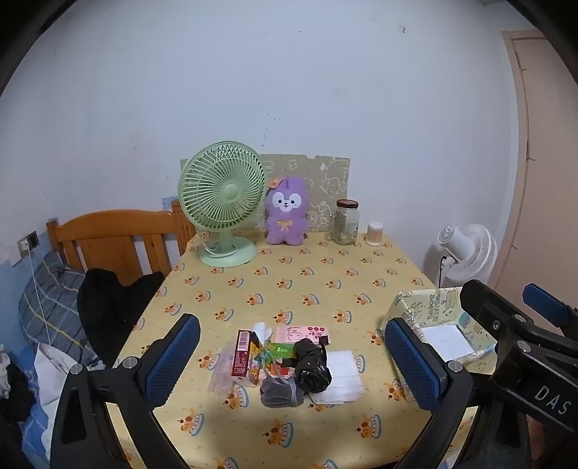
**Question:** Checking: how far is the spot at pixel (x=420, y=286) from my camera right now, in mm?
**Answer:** That's 504mm.

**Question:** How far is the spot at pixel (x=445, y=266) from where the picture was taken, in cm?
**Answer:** Depth: 74.9cm.

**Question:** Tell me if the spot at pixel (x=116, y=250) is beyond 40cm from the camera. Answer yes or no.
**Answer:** yes

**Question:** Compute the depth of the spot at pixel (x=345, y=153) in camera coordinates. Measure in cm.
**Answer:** Around 69.8cm.

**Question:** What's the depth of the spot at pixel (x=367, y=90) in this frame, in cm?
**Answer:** It's about 59.2cm away.

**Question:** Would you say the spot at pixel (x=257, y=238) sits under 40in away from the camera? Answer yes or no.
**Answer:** yes

